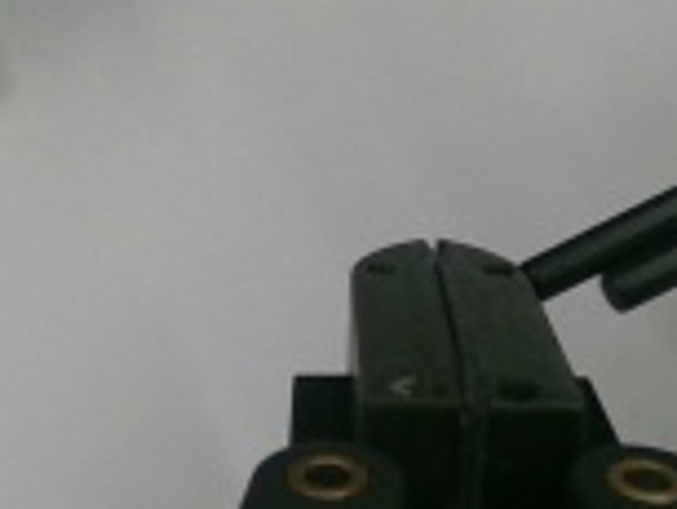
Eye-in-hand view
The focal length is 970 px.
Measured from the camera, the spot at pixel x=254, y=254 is 18 cm away.
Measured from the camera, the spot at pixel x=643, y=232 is 9 cm away.
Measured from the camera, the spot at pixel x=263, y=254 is 18 cm away.
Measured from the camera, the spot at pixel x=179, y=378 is 17 cm away.
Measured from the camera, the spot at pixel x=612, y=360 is 17 cm away.
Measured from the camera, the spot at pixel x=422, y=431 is 8 cm away.
